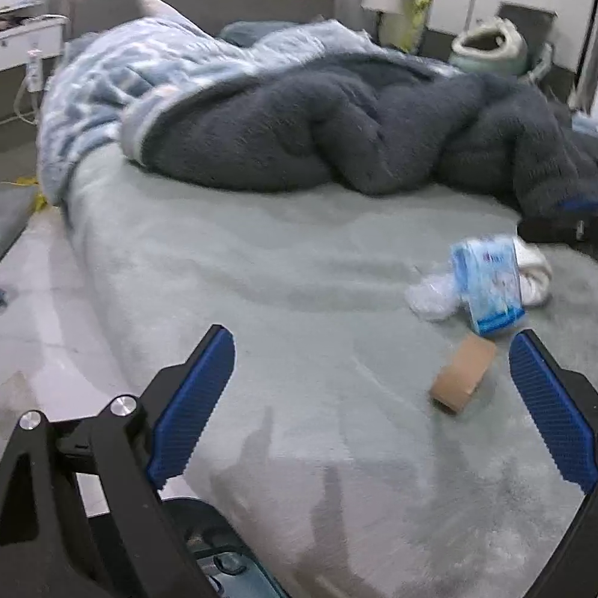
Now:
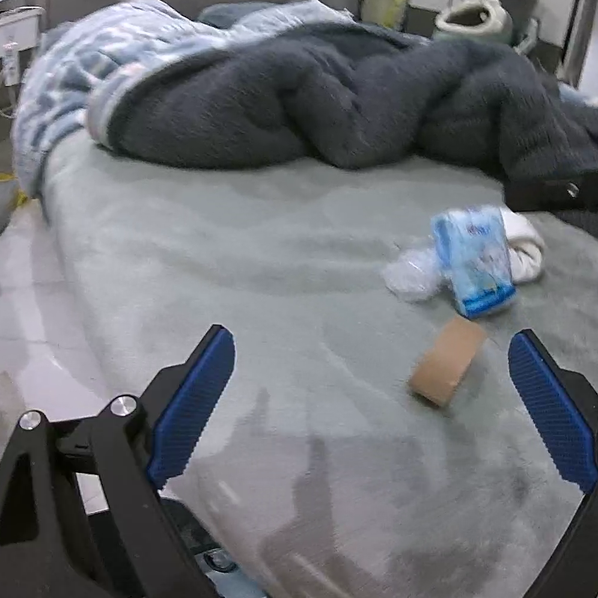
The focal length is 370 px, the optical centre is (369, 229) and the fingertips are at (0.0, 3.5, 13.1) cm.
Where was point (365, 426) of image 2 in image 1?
[388, 430]
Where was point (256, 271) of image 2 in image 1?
[288, 289]
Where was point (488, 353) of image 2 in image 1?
[499, 368]
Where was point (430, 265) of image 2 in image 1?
[449, 289]
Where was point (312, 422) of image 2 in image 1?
[341, 426]
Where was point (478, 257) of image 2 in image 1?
[492, 282]
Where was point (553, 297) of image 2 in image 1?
[559, 320]
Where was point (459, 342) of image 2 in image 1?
[473, 357]
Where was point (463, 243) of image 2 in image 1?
[479, 269]
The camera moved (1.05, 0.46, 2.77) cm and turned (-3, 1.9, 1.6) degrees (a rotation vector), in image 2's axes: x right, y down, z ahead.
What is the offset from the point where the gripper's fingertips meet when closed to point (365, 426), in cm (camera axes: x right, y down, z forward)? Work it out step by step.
Same point in image 1: (388, 430)
Lens distortion: too large to triangulate
Estimated depth: about 17.4 cm
Right of the camera: about -0.2 cm
Down from the camera: about 10.3 cm
Offset = (right, down, depth) - fingertips = (-0.2, 10.3, 17.4) - (0.0, 3.5, 13.1) = (-0.2, 6.8, 4.3) cm
Between the fingers? no
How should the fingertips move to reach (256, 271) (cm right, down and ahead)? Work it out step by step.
Same point in image 1: (288, 289)
Lens distortion: too large to triangulate
Estimated depth: about 25.7 cm
Right of the camera: about -8.2 cm
Down from the camera: about 3.0 cm
Offset = (right, down, depth) - fingertips = (-8.2, 3.0, 25.7) - (0.0, 3.5, 13.1) = (-8.2, -0.5, 12.6) cm
Between the fingers? no
